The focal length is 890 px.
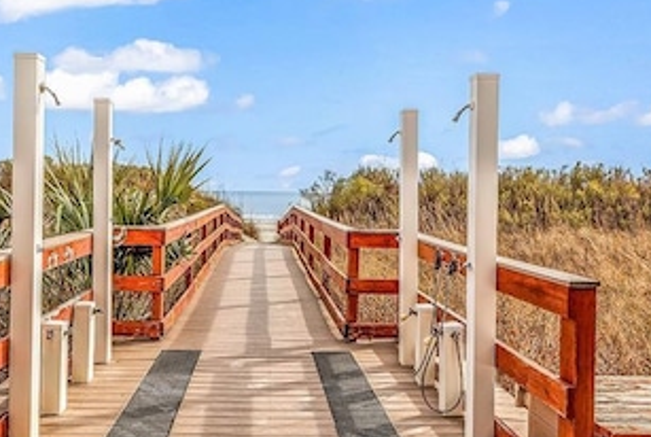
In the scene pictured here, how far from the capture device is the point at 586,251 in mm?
10667

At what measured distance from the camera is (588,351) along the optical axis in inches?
118

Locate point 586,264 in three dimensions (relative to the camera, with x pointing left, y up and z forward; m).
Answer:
(-2.83, -0.50, 9.96)

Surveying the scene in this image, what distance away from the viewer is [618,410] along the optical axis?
3.48m

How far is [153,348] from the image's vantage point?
603 cm

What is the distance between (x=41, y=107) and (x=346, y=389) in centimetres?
230

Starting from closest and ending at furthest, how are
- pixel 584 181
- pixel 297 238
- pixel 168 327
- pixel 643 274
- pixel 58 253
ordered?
pixel 58 253, pixel 168 327, pixel 643 274, pixel 297 238, pixel 584 181

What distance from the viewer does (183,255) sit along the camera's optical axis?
841cm

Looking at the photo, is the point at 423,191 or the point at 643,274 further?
the point at 423,191

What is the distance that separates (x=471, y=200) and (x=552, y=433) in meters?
0.93

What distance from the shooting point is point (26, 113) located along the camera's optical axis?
138 inches

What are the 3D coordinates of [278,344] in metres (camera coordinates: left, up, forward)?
(0.33, -0.88, 6.26)

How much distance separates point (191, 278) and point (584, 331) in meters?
6.09

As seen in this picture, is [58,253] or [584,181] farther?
[584,181]

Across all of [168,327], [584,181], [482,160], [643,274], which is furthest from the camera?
[584,181]

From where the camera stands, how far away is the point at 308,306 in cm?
829

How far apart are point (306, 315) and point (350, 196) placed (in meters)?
10.1

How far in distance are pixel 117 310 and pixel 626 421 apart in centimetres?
466

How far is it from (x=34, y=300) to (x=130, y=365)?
1.93 metres

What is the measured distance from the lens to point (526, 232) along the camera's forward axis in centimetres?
1330

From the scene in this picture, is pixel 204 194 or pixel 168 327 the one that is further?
pixel 204 194

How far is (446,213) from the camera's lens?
13.8m

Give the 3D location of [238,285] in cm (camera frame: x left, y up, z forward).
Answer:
(97, -74, 986)
